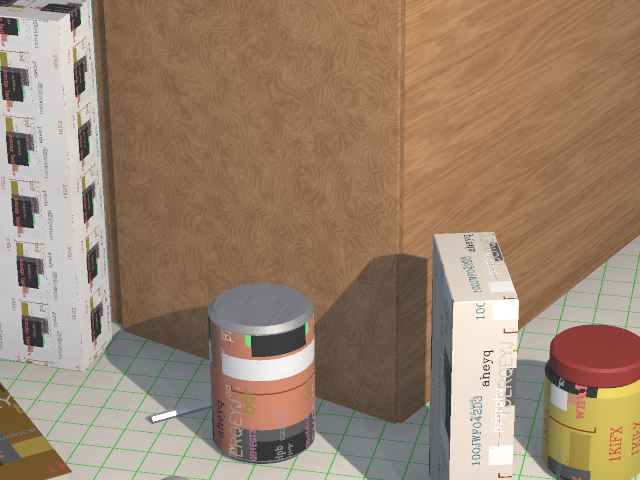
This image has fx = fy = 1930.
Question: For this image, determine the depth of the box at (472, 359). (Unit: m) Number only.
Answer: 1.20

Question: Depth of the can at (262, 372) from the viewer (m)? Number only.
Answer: 1.33

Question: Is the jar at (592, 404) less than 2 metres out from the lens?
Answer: Yep.

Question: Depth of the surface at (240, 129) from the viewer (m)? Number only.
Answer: 1.39

